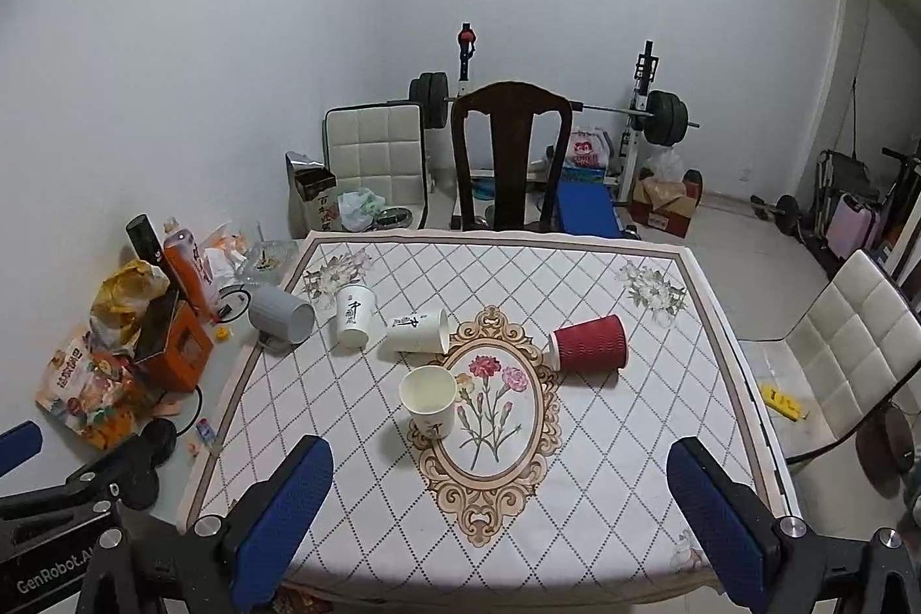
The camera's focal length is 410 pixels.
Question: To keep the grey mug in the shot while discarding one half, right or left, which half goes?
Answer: Right.

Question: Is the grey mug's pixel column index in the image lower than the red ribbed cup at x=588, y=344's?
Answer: Yes.

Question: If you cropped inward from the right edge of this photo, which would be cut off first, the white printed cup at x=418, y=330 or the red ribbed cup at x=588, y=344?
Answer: The red ribbed cup.

